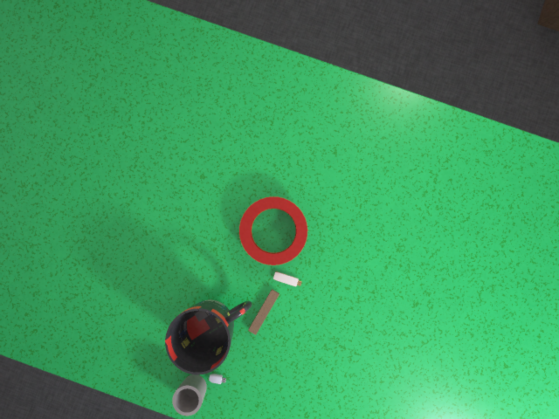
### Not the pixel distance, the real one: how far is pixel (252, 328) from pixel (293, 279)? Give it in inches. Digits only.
4.1

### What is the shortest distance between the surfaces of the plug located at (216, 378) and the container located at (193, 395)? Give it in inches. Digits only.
0.3

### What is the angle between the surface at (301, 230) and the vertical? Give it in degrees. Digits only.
90

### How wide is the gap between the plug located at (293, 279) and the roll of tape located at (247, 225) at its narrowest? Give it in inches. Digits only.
0.5

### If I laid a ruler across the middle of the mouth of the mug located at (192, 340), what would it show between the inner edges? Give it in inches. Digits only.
3.5

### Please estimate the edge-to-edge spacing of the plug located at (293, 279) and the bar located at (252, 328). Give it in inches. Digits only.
0.7

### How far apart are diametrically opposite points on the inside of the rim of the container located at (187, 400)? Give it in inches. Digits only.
1.4

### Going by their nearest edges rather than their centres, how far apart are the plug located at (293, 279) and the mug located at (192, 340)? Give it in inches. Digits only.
2.2

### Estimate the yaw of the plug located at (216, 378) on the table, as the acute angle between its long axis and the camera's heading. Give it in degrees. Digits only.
79

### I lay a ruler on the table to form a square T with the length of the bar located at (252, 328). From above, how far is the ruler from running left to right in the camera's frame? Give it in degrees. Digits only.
31

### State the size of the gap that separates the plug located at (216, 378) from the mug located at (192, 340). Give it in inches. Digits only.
1.6

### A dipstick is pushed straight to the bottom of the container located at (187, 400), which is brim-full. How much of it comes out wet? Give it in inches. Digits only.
1.7

